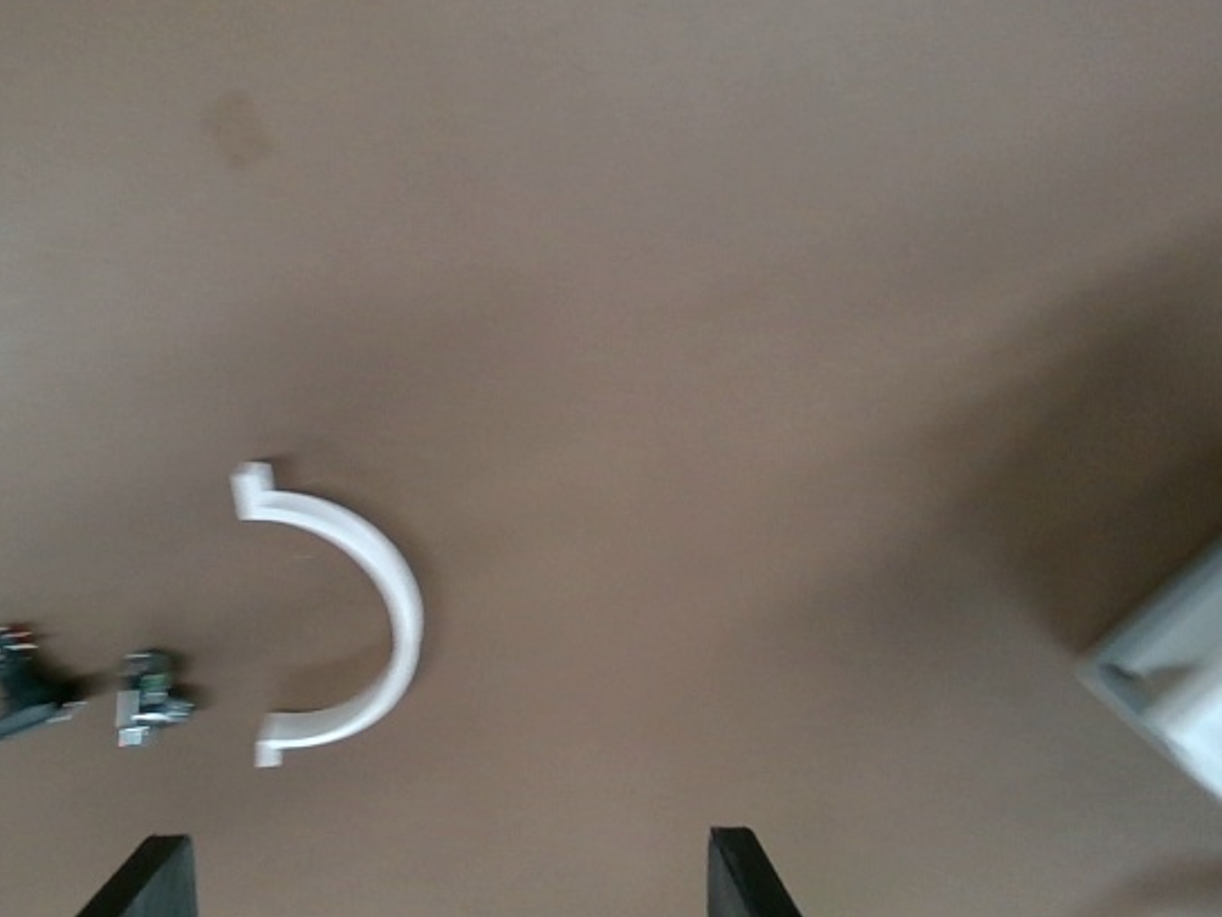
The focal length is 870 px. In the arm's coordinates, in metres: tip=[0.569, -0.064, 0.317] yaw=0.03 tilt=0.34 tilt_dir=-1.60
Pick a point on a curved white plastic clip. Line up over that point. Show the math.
Curved white plastic clip: pixel (328, 519)
Going straight down, the gripper lands at: (502, 386)
Gap right in the picture ≈ -0.096 m
Gap up in the picture ≈ -0.071 m
Picture right, in the arm's axes = (cos(yaw), sin(yaw)) = (cos(0.03), sin(0.03)) = (1.000, 0.030)
Picture up, in the arm's axes = (-sin(yaw), cos(yaw)) = (-0.030, 1.000)
Move = gap right · picture right + gap up · picture up = -0.096 · (1.000, 0.030) + (-0.071) · (-0.030, 1.000) = (-0.094, -0.074) m
Target = tip + move = (0.569, -0.064) + (-0.094, -0.074) = (0.475, -0.138) m
Distance to move = √((-0.094)² + (-0.074)²) = 0.120 m
Lined up before the move (within 0.02 m)? 0.120 ≥ 0.02, so no
